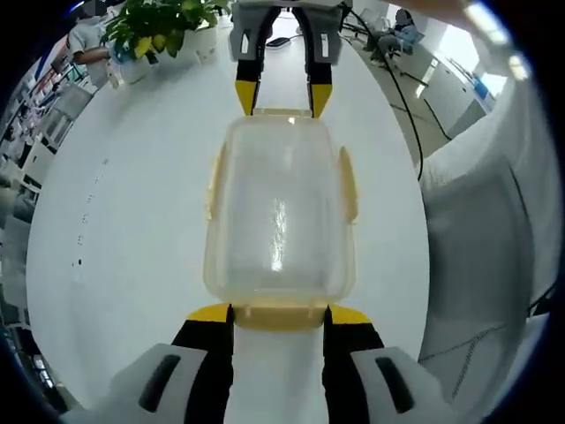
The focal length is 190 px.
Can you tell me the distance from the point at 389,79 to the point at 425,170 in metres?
2.558

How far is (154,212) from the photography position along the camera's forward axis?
222 millimetres

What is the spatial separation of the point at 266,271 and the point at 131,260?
0.205 m

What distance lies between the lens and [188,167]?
9.66 inches

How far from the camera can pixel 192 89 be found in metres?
0.316

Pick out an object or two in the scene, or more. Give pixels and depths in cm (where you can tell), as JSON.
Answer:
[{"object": "white desk", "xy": [124, 238], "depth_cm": 20.8}, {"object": "white table", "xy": [115, 266]}, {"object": "potted plant", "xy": [154, 26]}, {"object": "clear plastic container", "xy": [279, 225]}, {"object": "yellow latches", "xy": [281, 313], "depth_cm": 10.0}]

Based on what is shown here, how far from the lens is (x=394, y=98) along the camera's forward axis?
1.464 metres

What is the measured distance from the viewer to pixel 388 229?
0.735 ft

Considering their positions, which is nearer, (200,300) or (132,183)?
(200,300)

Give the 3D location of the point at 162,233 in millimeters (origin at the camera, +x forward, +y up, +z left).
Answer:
(213, -20, 156)

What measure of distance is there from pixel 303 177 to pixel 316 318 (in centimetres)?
12.5

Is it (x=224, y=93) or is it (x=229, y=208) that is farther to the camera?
(x=224, y=93)

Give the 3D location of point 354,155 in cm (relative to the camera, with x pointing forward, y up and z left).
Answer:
(26.0, 9.6, -11.4)

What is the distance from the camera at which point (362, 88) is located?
0.329 meters

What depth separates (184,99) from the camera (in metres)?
0.304

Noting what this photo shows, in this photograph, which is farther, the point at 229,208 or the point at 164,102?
the point at 164,102

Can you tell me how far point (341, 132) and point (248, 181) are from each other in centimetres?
19.8

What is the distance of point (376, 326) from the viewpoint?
183 mm
